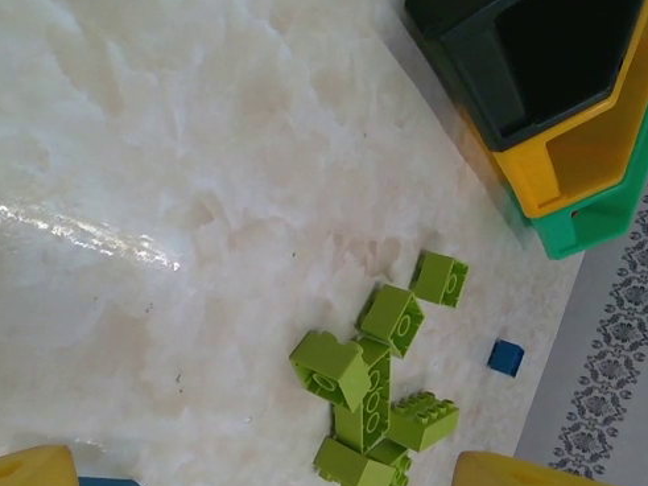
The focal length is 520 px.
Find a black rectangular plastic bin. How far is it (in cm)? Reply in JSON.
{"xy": [525, 42], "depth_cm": 31.9}
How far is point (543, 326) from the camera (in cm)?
67.6
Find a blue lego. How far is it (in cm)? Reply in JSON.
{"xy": [504, 359], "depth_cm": 53.1}
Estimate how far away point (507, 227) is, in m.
0.467
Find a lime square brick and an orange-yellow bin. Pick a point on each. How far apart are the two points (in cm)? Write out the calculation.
Lime square brick: at (331, 370), depth ≈ 25.2 cm
Orange-yellow bin: at (573, 161), depth ≈ 39.9 cm
Gap in the image plane ≈ 24.9 cm
Depth gap = 39.9 - 25.2 = 14.7 cm
Distance = √(gap in the image plane² + depth gap²) = √(24.9² + 14.7²) = 28.9 cm
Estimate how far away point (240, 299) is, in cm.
22.7
